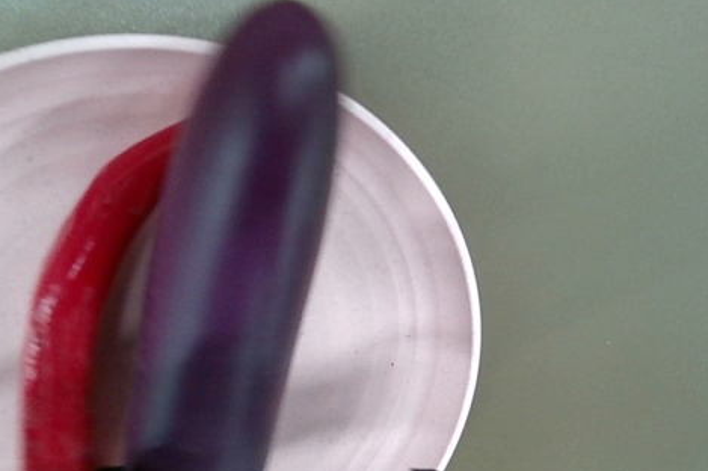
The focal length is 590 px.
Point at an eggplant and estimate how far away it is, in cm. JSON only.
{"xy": [227, 338], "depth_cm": 14.2}
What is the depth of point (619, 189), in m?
0.217
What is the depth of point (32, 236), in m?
0.156
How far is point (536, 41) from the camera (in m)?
0.188
